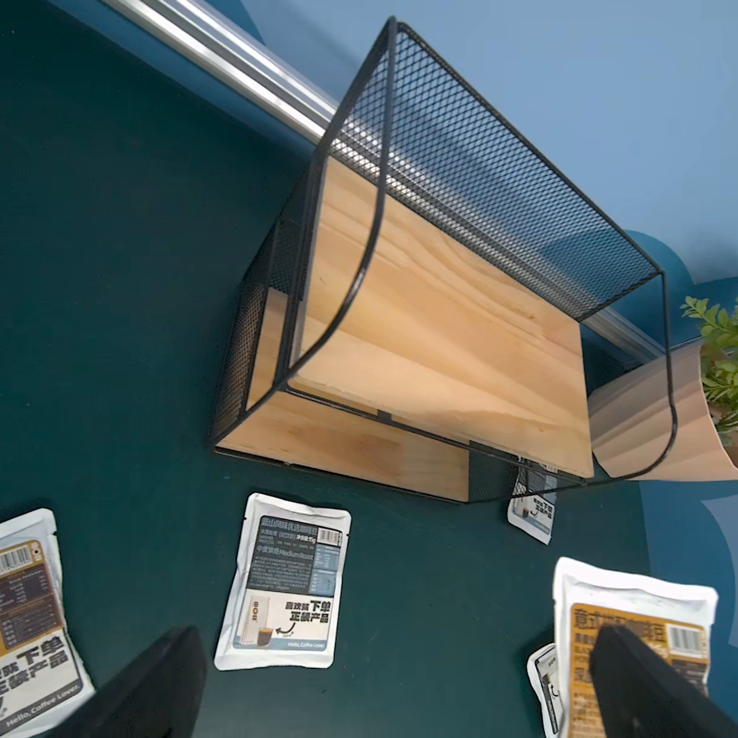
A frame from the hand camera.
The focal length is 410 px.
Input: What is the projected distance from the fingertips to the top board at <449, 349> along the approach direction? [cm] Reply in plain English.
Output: Roughly 20.5 cm.
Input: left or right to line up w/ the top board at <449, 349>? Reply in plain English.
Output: I'm going with right.
